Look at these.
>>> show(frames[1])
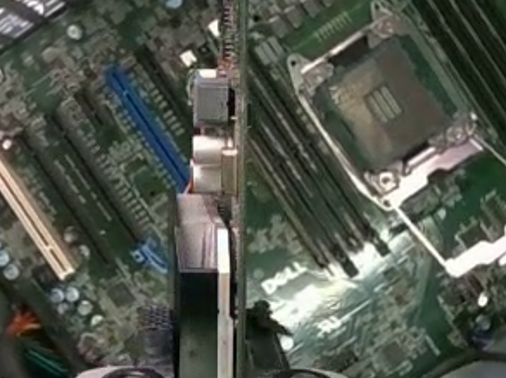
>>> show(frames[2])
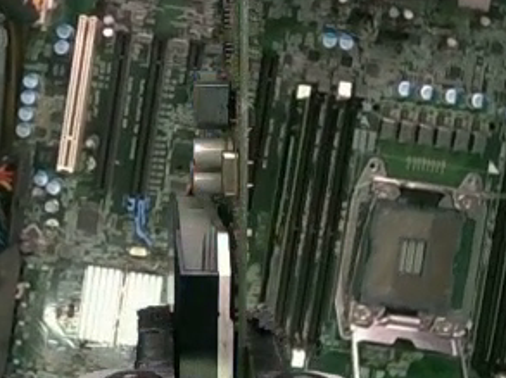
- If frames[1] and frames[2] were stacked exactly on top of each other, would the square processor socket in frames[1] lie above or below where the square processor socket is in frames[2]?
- Above
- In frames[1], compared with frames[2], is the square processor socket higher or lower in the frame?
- Higher
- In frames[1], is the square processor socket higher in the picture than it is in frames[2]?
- Yes
